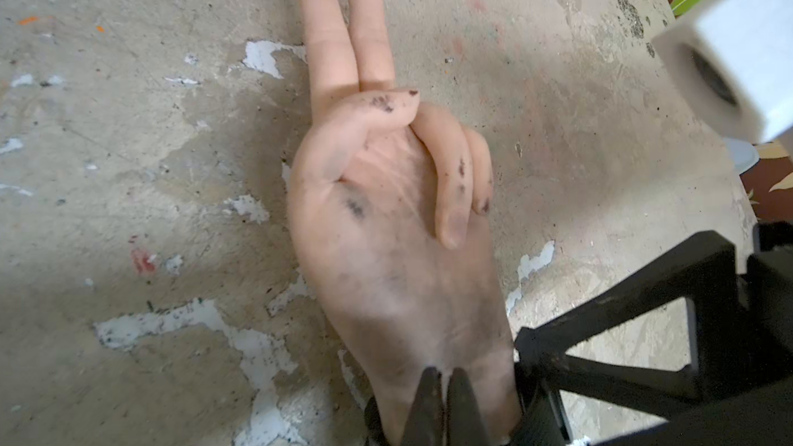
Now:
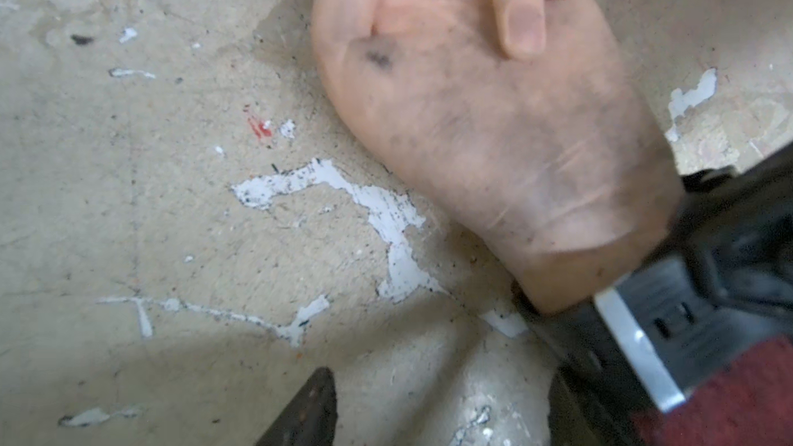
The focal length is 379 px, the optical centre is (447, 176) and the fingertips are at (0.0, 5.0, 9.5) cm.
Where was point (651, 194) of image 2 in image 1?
[498, 373]
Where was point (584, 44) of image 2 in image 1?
[480, 250]
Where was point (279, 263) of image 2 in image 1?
[130, 413]
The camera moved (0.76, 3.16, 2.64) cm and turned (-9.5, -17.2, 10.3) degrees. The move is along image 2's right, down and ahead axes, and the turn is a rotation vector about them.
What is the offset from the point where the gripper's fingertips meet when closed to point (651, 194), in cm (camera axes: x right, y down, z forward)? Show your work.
Match in image 1: (498, 373)
Lens distortion: small, but non-square pixels can throw off triangulation
Estimated depth ≈ 9.2 cm
Right of the camera = (x - centre x) · depth / focal length = (651 - 447) · 9.2 / 379 = 5.0 cm
Down from the camera = (y - centre y) · depth / focal length = (194 - 176) · 9.2 / 379 = 0.4 cm
From the fingertips = (right, down, depth) - fingertips = (5.0, 0.4, 9.2) - (0.0, 5.0, 9.5) = (5.0, -4.6, -0.3) cm
Would closing now pinch that exact spot? no
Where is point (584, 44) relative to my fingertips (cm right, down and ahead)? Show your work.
Match in image 1: (480, 250)
Lens distortion: small, but non-square pixels can throw off triangulation
Estimated depth ≈ 9.8 cm
Right of the camera ≈ 3.6 cm
Down from the camera ≈ -3.2 cm
From the fingertips = (right, down, depth) - fingertips = (3.6, -3.2, 9.8) - (0.0, 5.0, 9.5) = (3.6, -8.2, 0.3) cm
Would closing now pinch that exact spot? no
